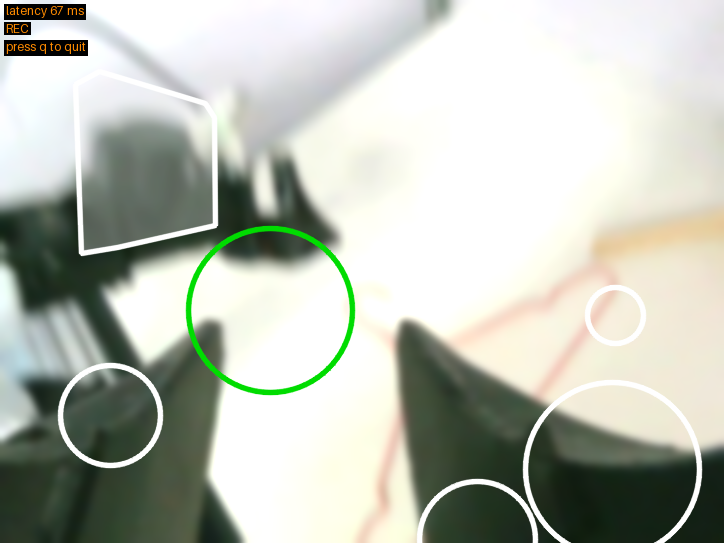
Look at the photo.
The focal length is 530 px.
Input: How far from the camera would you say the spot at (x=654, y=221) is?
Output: 23.5 inches
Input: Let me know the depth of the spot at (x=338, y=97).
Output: 33.5 inches
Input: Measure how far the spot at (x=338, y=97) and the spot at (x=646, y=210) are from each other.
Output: 18.8 inches
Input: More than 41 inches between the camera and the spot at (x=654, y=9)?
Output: no
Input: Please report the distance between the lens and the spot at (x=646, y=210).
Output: 23.8 inches
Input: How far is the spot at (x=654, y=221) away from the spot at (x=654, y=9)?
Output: 9.2 inches
